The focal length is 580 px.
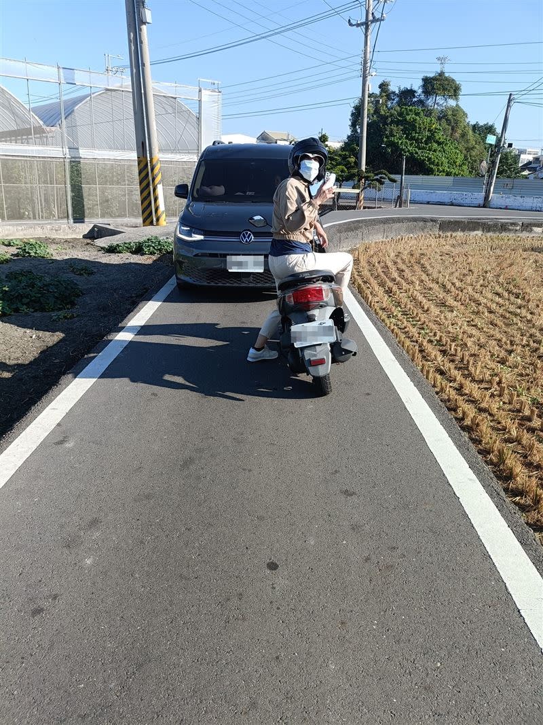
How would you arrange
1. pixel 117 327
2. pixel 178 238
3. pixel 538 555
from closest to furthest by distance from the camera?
pixel 538 555 < pixel 117 327 < pixel 178 238

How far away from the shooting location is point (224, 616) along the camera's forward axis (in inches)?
93.4

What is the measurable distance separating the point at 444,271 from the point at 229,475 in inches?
325

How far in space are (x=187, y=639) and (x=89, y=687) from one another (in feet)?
1.27

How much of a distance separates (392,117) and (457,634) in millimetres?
68080

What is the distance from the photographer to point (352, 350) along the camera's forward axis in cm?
489

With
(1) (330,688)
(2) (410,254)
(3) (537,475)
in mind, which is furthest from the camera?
(2) (410,254)

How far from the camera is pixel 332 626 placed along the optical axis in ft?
7.64

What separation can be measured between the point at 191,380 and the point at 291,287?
1.19m

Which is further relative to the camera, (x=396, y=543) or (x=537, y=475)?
(x=537, y=475)

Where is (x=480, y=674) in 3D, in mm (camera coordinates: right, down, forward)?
(761, 1132, 2107)

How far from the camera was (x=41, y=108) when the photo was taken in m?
31.7

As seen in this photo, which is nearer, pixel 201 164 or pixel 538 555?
pixel 538 555

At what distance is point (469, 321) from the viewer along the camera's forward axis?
723cm

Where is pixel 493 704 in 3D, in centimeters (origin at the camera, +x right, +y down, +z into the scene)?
(76, 117, 199)

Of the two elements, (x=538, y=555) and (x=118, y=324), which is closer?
(x=538, y=555)

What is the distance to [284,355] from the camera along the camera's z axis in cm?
554

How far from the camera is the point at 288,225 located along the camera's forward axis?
4578 mm

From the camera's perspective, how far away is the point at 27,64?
21.0 m

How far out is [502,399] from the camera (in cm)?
472

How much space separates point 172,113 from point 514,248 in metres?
19.6

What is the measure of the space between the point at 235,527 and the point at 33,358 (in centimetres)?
369

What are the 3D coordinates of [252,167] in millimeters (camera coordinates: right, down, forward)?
(-284, -2965, 8828)
